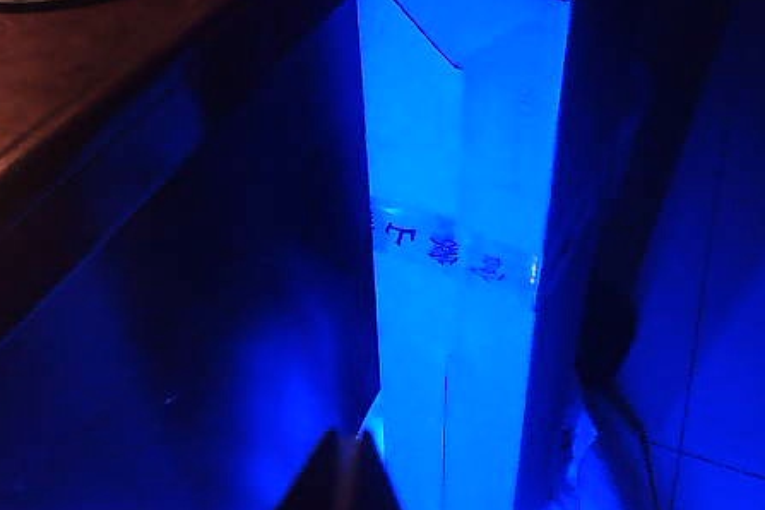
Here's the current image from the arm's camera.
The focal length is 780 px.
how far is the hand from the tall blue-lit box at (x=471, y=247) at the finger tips 14.7 inches.
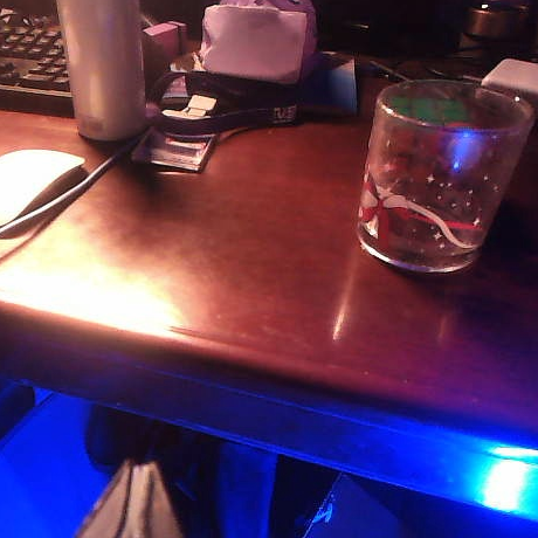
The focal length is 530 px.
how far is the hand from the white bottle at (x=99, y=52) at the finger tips 15.7 inches.
